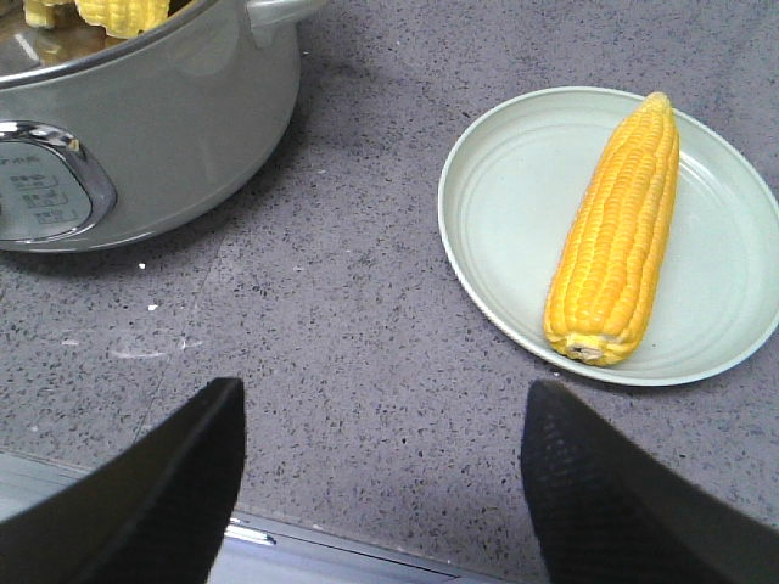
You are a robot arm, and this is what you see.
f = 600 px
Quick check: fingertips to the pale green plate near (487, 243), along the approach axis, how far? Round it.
23 cm
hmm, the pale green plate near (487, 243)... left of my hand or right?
right
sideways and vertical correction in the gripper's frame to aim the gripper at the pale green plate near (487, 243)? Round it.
right by 6 cm, then down by 4 cm
